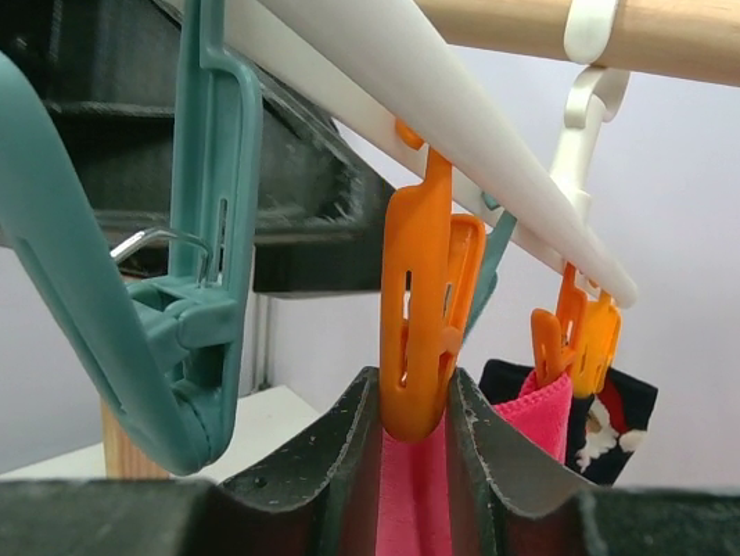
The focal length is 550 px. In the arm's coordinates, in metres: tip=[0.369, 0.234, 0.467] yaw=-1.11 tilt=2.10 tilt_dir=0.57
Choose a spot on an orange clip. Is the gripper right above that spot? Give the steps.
Orange clip: pixel (420, 319)
Where the gripper would land: (416, 383)
Error right in the picture ~ -0.004 m
Error up in the picture ~ -0.022 m (measured parallel to the ground, though from here the point appears above the landing spot)
Picture right, in the arm's axes = (cos(yaw), sin(yaw)) = (cos(-1.11), sin(-1.11)) = (0.445, -0.896)
Picture up, in the arm's axes = (-sin(yaw), cos(yaw)) = (0.896, 0.445)
Move = error right * picture right + error up * picture up = -0.004 * (0.445, -0.896) + (-0.022) * (0.896, 0.445) = (-0.021, -0.006) m
Goal = tip + move = (0.369, 0.234) + (-0.021, -0.006) = (0.348, 0.228) m
Distance to move = sqrt((-0.021)**2 + (-0.006)**2) = 0.022 m
Lined up (within 0.02 m)? 0.022 >= 0.02, so no
